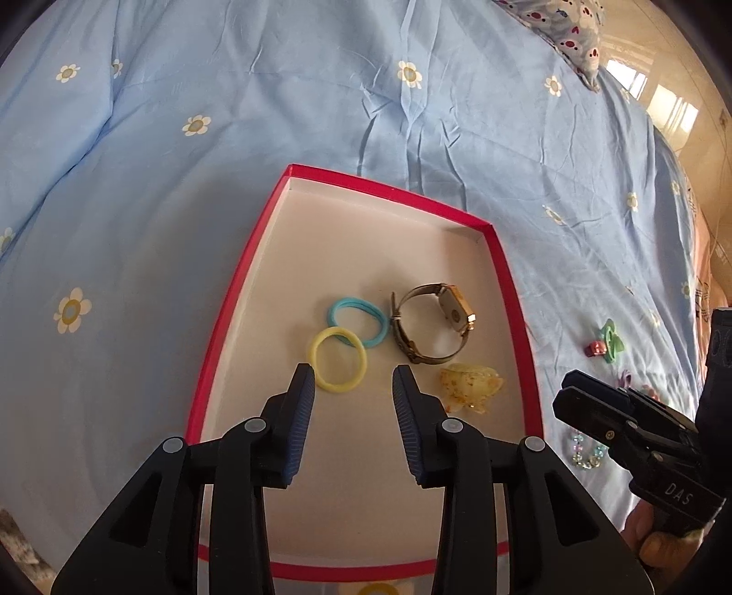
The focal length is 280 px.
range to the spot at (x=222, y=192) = 26cm.
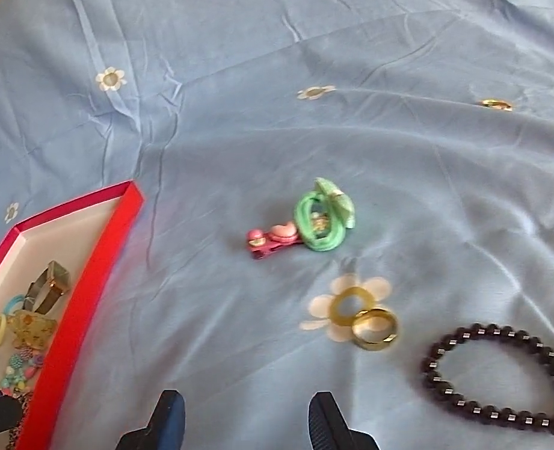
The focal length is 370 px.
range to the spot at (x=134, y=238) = 34cm.
